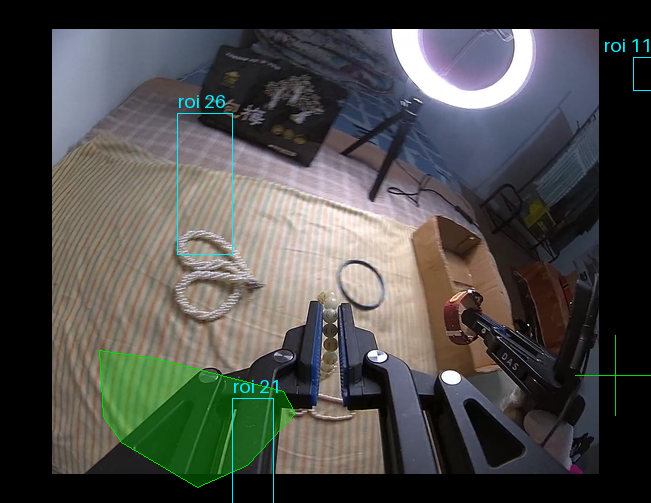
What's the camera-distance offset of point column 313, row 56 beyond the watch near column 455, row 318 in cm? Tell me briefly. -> My estimate is 58.8 cm.
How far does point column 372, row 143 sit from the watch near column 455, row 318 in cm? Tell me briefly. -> Around 55.5 cm.
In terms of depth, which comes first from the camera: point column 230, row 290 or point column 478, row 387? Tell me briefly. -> Point column 230, row 290, by the look of it.
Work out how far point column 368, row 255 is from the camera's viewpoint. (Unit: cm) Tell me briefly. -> I'd estimate 33.9 cm.
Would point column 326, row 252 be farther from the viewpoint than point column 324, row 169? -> No.
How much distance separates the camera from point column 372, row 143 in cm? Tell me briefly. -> 62.0 cm or so.
